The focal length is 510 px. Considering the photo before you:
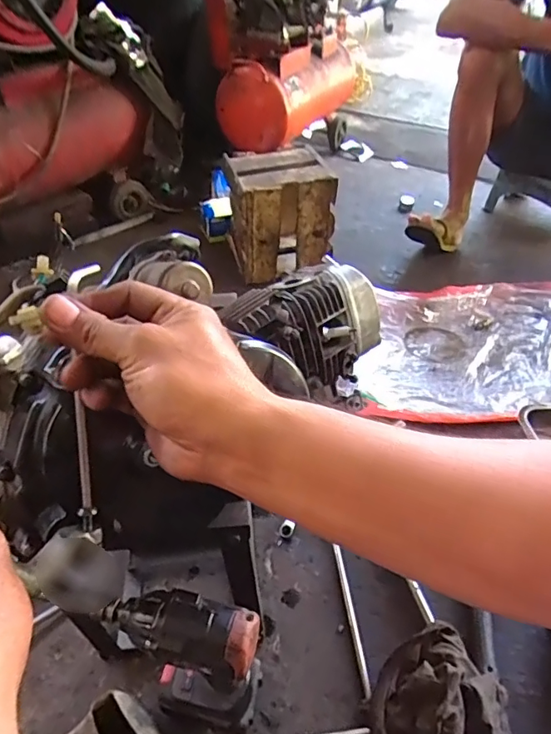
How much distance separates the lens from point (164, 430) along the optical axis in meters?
0.260

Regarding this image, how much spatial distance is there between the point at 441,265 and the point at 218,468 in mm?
1277

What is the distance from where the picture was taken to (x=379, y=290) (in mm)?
1163

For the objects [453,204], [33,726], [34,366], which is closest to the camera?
[34,366]

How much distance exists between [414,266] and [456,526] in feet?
4.095

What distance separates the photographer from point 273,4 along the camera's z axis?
55.77 inches

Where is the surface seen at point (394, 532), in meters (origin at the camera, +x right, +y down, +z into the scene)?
(0.059, 0.082, 0.252)

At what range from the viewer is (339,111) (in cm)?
206.0

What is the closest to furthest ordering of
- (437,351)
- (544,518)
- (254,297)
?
(544,518) → (254,297) → (437,351)

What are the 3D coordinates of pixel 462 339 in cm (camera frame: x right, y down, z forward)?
(41.3, -6.2, 112.3)

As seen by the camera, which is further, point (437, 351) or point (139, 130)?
point (139, 130)

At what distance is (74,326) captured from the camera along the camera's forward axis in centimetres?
27.9

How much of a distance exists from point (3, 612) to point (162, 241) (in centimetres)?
32.9

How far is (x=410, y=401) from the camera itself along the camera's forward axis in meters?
0.982

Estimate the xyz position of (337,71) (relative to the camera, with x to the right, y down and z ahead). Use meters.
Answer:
(0.232, -1.104, 1.900)

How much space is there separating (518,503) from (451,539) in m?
0.036

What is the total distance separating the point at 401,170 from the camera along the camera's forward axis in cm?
187.1

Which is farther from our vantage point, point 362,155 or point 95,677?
point 362,155

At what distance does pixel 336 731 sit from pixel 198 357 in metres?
0.560

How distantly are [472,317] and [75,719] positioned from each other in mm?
1041

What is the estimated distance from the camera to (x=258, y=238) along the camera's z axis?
1.223 meters

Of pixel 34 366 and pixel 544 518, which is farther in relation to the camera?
pixel 34 366

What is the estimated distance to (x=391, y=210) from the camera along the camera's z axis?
1.626 meters
